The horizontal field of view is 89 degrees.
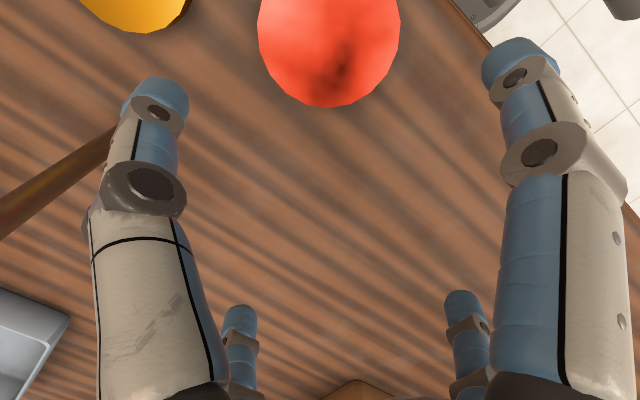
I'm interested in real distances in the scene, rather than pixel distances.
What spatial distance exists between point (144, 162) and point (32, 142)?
20.1cm

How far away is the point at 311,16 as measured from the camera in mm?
154

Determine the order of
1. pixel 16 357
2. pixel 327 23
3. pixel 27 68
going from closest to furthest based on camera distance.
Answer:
pixel 327 23, pixel 27 68, pixel 16 357

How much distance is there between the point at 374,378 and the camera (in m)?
0.345

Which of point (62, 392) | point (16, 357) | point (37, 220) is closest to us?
point (37, 220)

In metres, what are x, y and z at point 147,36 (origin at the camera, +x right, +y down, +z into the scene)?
(-0.091, -0.086, 0.170)

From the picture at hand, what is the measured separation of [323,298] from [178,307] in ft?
0.788

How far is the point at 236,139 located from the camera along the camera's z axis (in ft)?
0.657

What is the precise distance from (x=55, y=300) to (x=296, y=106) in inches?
10.87

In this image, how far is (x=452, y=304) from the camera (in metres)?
0.142

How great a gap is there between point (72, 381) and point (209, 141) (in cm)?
34.5

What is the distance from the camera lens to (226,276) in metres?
0.265

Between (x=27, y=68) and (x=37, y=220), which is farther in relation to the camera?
(x=37, y=220)

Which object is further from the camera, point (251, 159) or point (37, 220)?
point (37, 220)

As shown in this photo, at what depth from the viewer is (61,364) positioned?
336mm

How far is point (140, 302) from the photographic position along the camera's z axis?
4.8 centimetres

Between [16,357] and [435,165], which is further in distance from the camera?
[16,357]

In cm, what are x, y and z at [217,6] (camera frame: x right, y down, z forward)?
(-5.1, -9.7, 16.2)

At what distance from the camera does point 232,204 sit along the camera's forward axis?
22.6 cm

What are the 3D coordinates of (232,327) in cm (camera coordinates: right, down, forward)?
(-3.8, 5.5, 14.0)

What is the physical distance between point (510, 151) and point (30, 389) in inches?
20.51

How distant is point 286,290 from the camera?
273 mm

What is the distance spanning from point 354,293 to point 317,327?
2.20 inches
